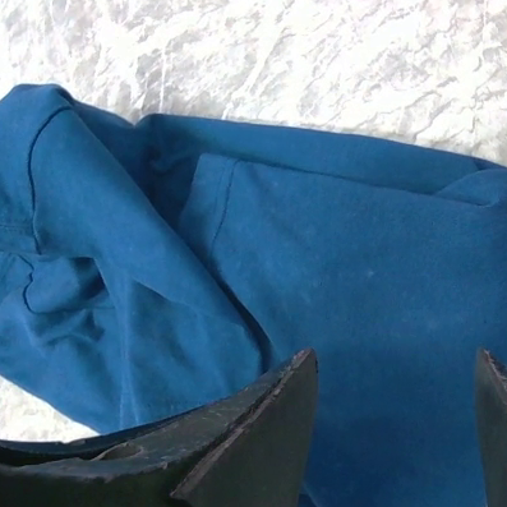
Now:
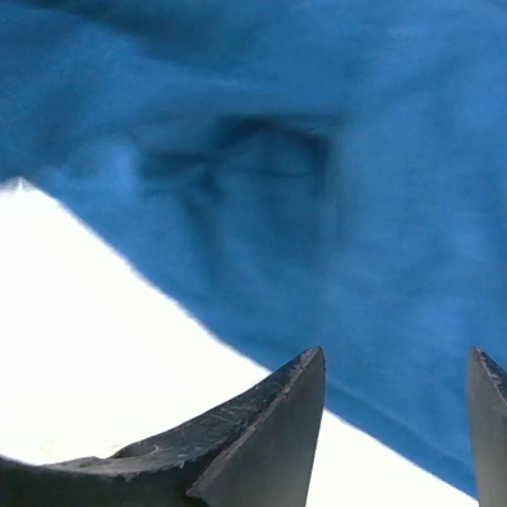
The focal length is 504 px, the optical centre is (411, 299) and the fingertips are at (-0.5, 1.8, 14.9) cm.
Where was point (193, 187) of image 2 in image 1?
[77, 330]
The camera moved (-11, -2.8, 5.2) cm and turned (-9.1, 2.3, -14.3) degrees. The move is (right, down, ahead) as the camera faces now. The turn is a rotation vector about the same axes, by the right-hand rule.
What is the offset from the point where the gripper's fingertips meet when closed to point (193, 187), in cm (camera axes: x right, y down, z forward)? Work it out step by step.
Match in image 1: (77, 330)
Lens distortion: small
Corrected for the turn = (77, 330) rotated by (9.1, -2.3, 14.3) degrees = (54, 160)
Shift in x = 54 − 193 = -139 px
Pixels from centre = 54 − 411 = -357 px
Depth = (focal length × move right − pixels from centre × move ahead) ÷ shift = (504 × (-11) − (-357) × 5.2) ÷ (-139) = (-5544 − (-1856.4)) ÷ (-139) = -3687.6 ÷ (-139) = 26.5 cm
Right of the camera ≈ -11.6 cm
Down from the camera ≈ -6.0 cm
From the fingertips = (right, down, depth) − fingertips = (-11.6, -6.0, 26.5) − (-0.5, 1.8, 14.9) = (-11.1, -7.8, 11.6) cm
Between the fingers? no
